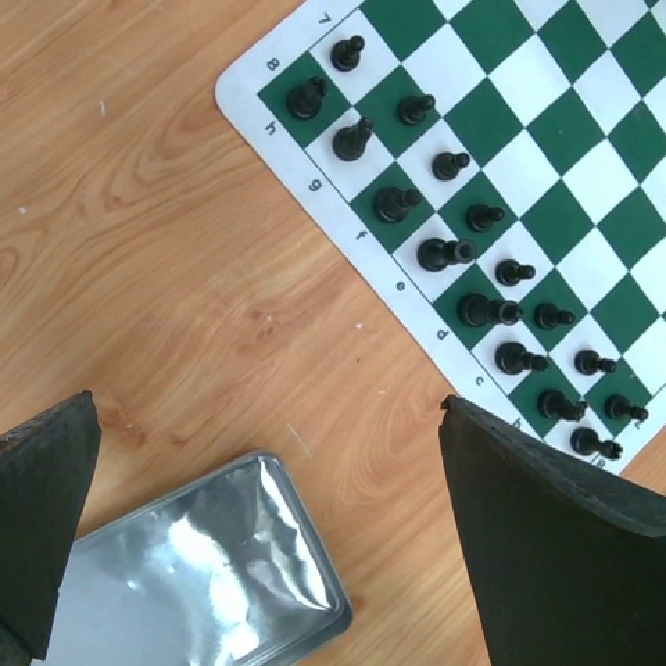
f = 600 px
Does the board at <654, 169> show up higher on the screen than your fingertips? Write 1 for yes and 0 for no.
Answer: 1
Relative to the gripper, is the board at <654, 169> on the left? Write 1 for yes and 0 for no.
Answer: 0
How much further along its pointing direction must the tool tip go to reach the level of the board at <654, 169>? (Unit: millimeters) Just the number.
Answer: 231
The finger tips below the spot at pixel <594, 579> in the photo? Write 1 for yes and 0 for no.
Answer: 0
